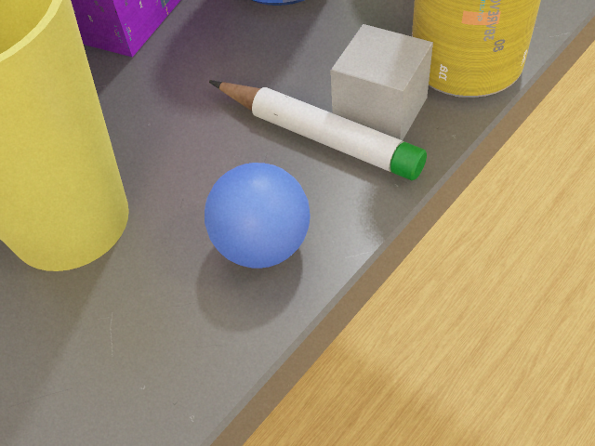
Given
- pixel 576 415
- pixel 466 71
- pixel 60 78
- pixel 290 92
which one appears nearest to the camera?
pixel 60 78

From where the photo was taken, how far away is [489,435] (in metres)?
0.857

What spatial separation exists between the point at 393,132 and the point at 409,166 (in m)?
0.024

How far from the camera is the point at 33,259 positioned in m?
0.263

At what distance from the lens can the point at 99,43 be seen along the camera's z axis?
34.6 centimetres

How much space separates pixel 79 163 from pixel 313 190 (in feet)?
0.323

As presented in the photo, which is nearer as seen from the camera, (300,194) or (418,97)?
(300,194)

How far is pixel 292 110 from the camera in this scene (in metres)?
0.295

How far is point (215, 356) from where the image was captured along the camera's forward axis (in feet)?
0.795

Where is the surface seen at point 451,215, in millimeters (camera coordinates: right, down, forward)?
(245, -13, 1065)

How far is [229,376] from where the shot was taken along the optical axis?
237 mm

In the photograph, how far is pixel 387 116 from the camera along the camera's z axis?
28.5 centimetres

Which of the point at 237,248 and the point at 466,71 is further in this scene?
the point at 466,71

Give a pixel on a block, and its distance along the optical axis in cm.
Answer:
[381,80], 27.3 cm

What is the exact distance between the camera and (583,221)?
1039 millimetres

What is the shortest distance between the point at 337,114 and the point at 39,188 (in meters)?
0.134

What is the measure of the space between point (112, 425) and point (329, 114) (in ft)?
0.501

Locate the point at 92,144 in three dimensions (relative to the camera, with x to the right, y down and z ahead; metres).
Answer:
(-0.071, -0.027, 0.233)
